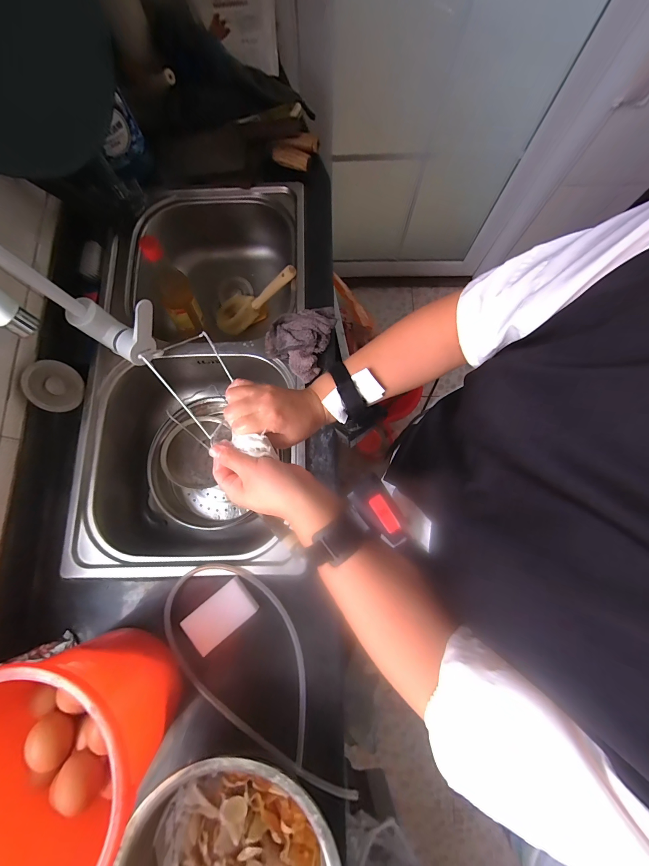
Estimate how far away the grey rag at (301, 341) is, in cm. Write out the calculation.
Opposite edges: (305, 309), (305, 385)
Actual size ≈ 13.5 cm
Apparent size = 385 - 309 = 76 px
Focal length ≈ 310 px
Distance = focal length × actual size / apparent size = 310 × 13.5 / 76 = 55.1 cm
